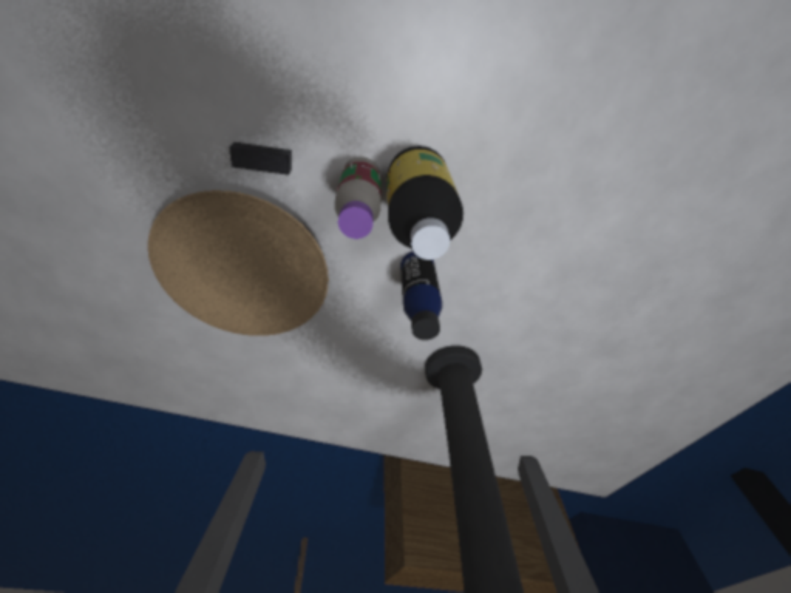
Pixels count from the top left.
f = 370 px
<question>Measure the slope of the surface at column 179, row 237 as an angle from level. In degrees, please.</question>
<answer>24</answer>
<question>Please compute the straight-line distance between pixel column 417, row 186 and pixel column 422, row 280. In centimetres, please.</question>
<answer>12.9</answer>
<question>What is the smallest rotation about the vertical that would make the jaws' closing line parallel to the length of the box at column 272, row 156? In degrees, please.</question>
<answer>8</answer>
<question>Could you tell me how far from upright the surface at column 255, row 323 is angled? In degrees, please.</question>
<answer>60</answer>
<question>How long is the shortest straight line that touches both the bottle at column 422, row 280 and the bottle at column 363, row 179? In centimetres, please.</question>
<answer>8.8</answer>
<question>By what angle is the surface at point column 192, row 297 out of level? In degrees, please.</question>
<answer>29</answer>
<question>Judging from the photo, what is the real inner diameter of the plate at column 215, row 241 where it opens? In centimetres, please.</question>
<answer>20.5</answer>
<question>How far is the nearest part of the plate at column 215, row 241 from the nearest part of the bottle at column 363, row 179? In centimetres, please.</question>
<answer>6.0</answer>
